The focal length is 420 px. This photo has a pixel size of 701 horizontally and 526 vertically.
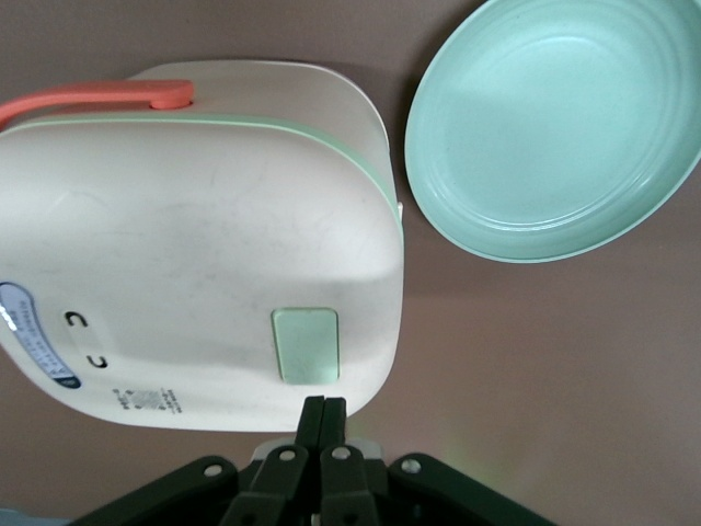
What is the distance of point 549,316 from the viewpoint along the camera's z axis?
1.315 ft

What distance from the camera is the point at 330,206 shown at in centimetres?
14.6

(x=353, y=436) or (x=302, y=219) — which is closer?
(x=302, y=219)

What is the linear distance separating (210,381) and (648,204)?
318 mm

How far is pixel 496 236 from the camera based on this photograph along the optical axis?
33.5 cm

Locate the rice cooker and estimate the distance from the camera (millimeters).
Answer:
(198, 241), 146 millimeters

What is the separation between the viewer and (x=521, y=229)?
0.334 metres

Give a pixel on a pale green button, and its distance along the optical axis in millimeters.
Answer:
[306,344], 171 millimeters

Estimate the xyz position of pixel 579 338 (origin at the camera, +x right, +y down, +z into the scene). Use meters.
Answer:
(0.222, 0.074, 0.415)

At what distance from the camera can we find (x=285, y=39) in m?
0.274

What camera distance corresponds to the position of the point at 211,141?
14.4 cm

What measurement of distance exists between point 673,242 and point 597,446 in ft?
0.991

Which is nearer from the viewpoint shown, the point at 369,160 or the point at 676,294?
the point at 369,160

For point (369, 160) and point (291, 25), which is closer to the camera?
point (369, 160)

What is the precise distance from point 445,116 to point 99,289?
9.23 inches

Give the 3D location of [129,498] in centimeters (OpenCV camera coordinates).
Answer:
(-5.0, 5.2, 9.2)

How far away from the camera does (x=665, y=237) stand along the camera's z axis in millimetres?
345

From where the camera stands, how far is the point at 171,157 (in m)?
0.141

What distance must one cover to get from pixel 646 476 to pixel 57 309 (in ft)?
2.254
